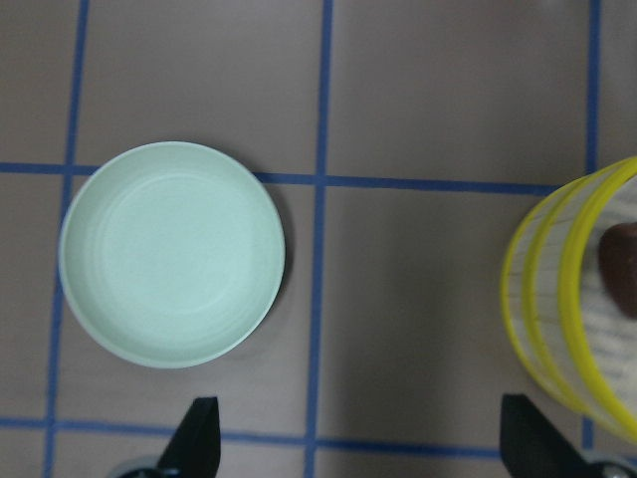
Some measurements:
The TCP reaches the mint-green round plate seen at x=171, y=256 after a tool-frame translation of 15.2 centimetres left, 1.4 centimetres up and 27.1 centimetres forward.
